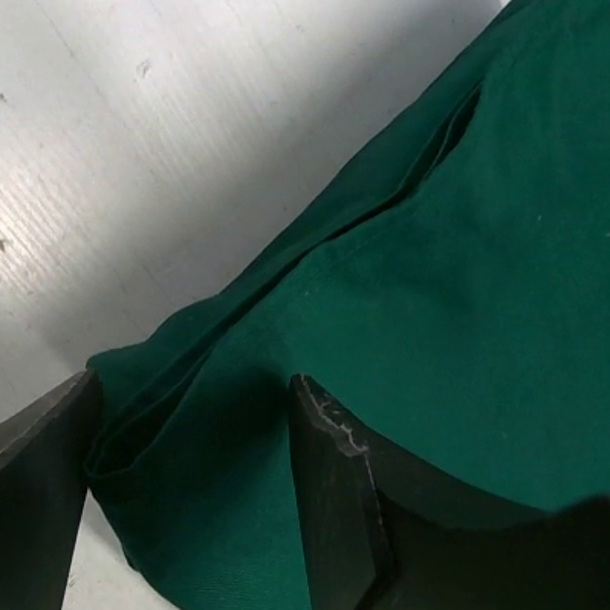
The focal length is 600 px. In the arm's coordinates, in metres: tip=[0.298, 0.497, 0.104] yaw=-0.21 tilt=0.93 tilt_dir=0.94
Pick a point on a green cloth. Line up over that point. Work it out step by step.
Green cloth: at (489, 285)
Going straight down, the gripper lands at: (192, 387)
Offset right in the picture: about 0.126 m
Offset up in the picture: about 0.026 m
Picture right, in the arm's axes = (cos(yaw), sin(yaw)) = (cos(-0.21), sin(-0.21)) = (0.978, -0.208)
Picture up, in the arm's axes = (-sin(yaw), cos(yaw)) = (0.208, 0.978)
Move = offset right * picture right + offset up * picture up = 0.126 * (0.978, -0.208) + 0.026 * (0.208, 0.978) = (0.129, -0.001) m
Target = tip + move = (0.298, 0.497) + (0.129, -0.001) = (0.427, 0.496) m
Distance to move = sqrt(0.129^2 + (-0.001)^2) = 0.129 m
Lined up before the move (within 0.02 m)? 0.129 >= 0.02, so no
